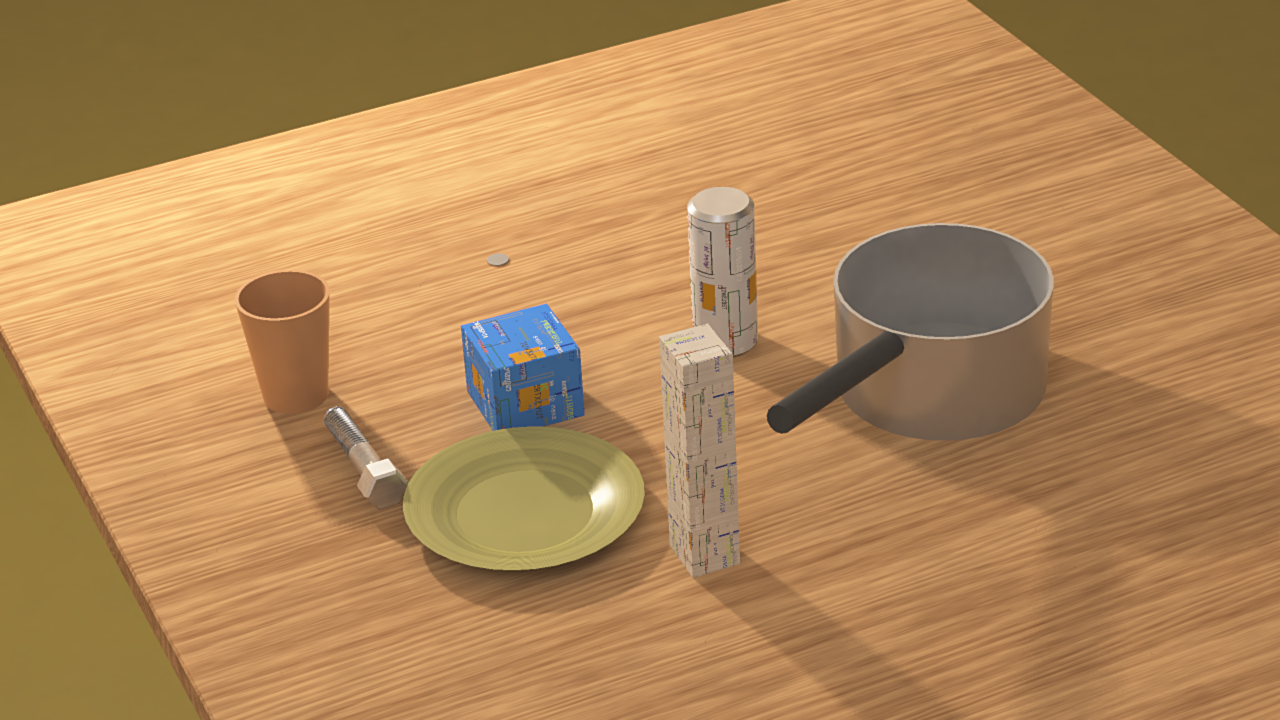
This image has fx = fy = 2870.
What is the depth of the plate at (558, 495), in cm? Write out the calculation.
Real size ≈ 18.0 cm
Endpoints: (403, 508), (643, 488)
Size in pixels = sqrt((643 - 403)^2 + (508 - 488)^2) = 241 px
Distance from the camera = focal length * real size / size in pixels = 2870 * 18.0 / 241 = 214.4 cm
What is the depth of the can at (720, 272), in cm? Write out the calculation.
Real size ≈ 5.2 cm
Endpoints: (690, 273), (755, 271)
Size in pixels = sqrt((755 - 690)^2 + (273 - 271)^2) = 65 px
Distance from the camera = focal length * real size / size in pixels = 2870 * 5.2 / 65 = 229.6 cm
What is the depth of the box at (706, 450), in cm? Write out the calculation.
Real size ≈ 5.2 cm
Endpoints: (665, 452), (735, 449)
Size in pixels = sqrt((735 - 665)^2 + (452 - 449)^2) = 70 px
Distance from the camera = focal length * real size / size in pixels = 2870 * 5.2 / 70 = 213.2 cm
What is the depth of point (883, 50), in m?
2.756
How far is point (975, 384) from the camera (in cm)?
218.6
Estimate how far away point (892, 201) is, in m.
2.519
